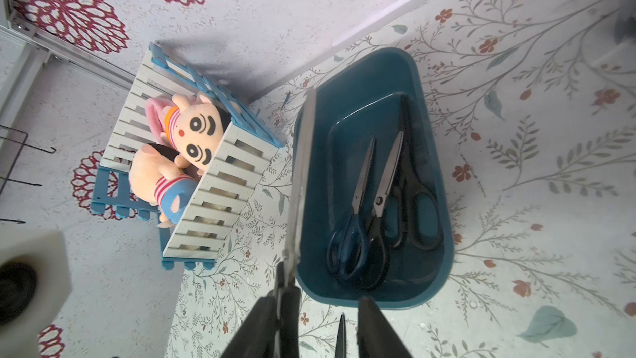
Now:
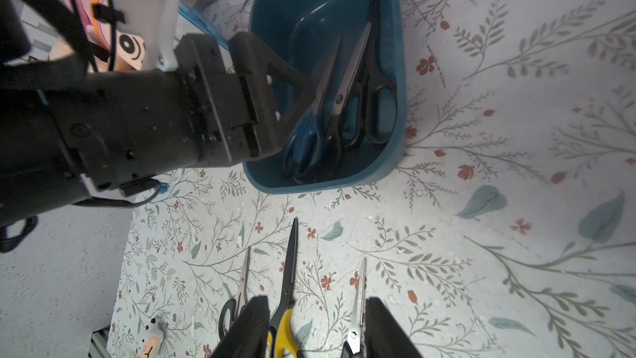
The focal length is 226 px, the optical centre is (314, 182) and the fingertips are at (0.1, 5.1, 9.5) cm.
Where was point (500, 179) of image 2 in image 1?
[563, 301]
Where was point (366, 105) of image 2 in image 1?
[406, 209]
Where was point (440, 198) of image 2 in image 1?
[498, 314]
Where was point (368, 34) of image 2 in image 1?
[401, 142]
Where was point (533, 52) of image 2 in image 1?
[574, 170]
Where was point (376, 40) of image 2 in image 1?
[409, 147]
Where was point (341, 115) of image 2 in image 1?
[382, 216]
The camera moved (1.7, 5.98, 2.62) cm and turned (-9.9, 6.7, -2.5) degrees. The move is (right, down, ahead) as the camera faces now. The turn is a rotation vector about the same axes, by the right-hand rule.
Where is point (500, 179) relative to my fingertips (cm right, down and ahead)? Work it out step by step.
Same point in image 1: (563, 301)
Lens distortion: small, but non-square pixels can throw off triangulation
Estimated depth ≈ 17.0 cm
Right of the camera = (x - centre x) · depth / focal length = (500 - 314) · 17.0 / 226 = 14.0 cm
Down from the camera = (y - centre y) · depth / focal length = (179 - 182) · 17.0 / 226 = -0.2 cm
Offset = (right, down, depth) - fingertips = (14.0, -0.2, 17.0) - (0.1, 5.1, 9.5) = (13.9, -5.3, 7.5) cm
Is that point where the fingertips would close? no
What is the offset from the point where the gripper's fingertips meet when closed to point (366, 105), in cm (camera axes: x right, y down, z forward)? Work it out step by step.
Same point in image 1: (406, 209)
Lens distortion: small, but non-square pixels can throw off triangulation
Estimated depth ≈ 23.4 cm
Right of the camera ≈ 5.4 cm
Down from the camera ≈ -7.4 cm
Offset = (right, down, depth) - fingertips = (5.4, -7.4, 23.4) - (0.1, 5.1, 9.5) = (5.3, -12.5, 13.9) cm
Is that point where the fingertips would close? no
